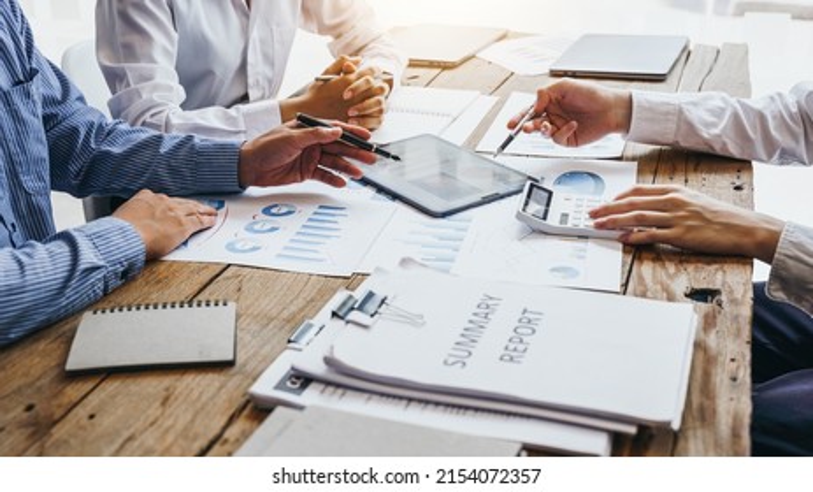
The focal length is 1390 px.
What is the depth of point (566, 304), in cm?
131.9
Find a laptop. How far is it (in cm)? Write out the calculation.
Location: (620, 57)
Edge pixels: (552, 64), (687, 48)
Span in pixels = √((687 − 552)² + (64 − 48)²) = 136 px
True span ≈ 21.6 cm
Distance from the camera = focal length × true span ÷ span in pixels = 1390 × 21.6 ÷ 136 = 220.8 cm
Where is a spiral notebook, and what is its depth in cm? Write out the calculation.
Location: (155, 336)
Edge pixels: (71, 345), (234, 329)
Span in pixels = √((234 − 71)² + (345 − 329)²) = 164 px
True span ≈ 15.5 cm
Distance from the camera = focal length × true span ÷ span in pixels = 1390 × 15.5 ÷ 164 = 131.4 cm
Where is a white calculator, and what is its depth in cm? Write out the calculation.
Location: (559, 211)
Edge pixels: (520, 202), (620, 231)
Span in pixels = √((620 − 520)² + (231 − 202)²) = 104 px
True span ≈ 11.6 cm
Distance from the camera = focal length × true span ÷ span in pixels = 1390 × 11.6 ÷ 104 = 155.0 cm
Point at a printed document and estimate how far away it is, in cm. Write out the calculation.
Location: (525, 345)
Edge pixels: (346, 327), (687, 362)
Span in pixels = √((687 − 346)² + (362 − 327)²) = 343 px
True span ≈ 30.9 cm
Distance from the camera = focal length × true span ÷ span in pixels = 1390 × 30.9 ÷ 343 = 125.2 cm
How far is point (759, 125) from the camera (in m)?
1.777
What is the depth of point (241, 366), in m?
1.284
